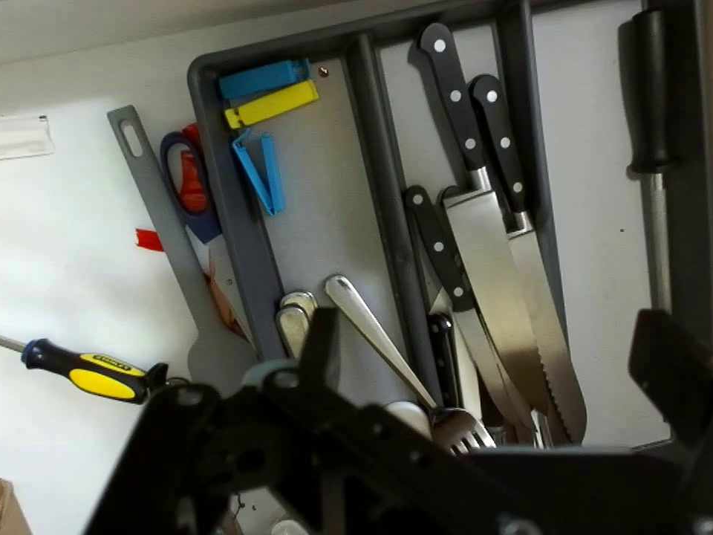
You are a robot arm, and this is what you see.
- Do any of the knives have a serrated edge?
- Yes, one does.
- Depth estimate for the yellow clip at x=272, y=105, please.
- approx. 15 inches
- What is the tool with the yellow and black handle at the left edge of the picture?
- A screwdriver.
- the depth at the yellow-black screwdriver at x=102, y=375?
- approx. 17 inches
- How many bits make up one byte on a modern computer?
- Eight bits.
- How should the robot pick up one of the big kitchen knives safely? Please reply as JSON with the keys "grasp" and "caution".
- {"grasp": "hold it firmly by the black handle", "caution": "keep the blade pointed away from people and lift it slowly"}
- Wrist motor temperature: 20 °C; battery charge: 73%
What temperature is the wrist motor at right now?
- The wrist motor is at 20 °C.
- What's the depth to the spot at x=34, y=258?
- approx. 17 inches
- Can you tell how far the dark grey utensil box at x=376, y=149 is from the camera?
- approx. 15 inches
